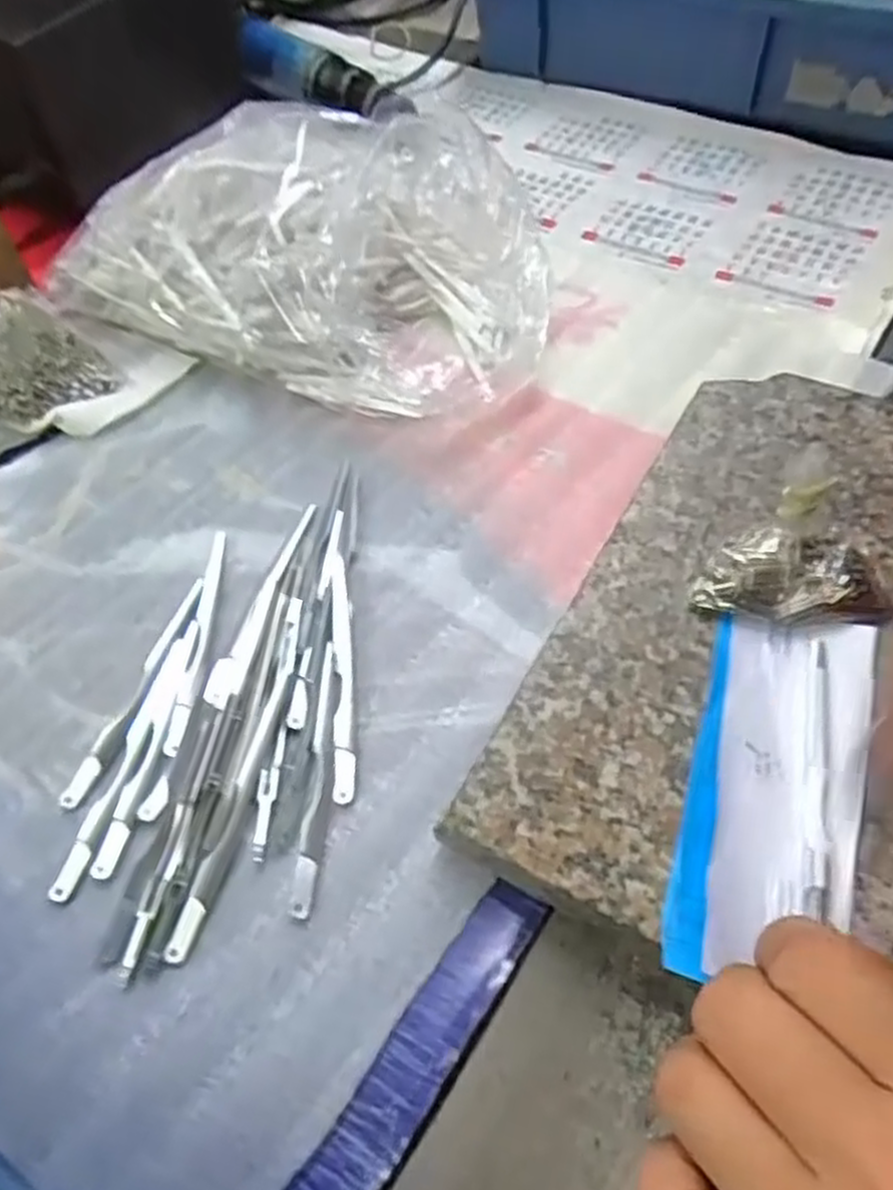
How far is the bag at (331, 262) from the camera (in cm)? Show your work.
Edge pixels: (50, 280), (551, 280)
Actual size parallel to the image plane ≈ 25.0 cm
Apparent size = 551 - 50 = 501 px
Focal length ≈ 800 px
Distance from the camera = focal length × actual size / apparent size = 800 × 25.0 / 501 = 39.9 cm
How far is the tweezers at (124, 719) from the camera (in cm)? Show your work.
Edge pixels: (203, 585), (64, 810)
Actual size parallel to the image plane ≈ 10.4 cm
Apparent size = √((203 - 64)² + (810 - 585)²) = 264 px
Distance from the camera = focal length × actual size / apparent size = 800 × 10.4 / 264 = 31.5 cm
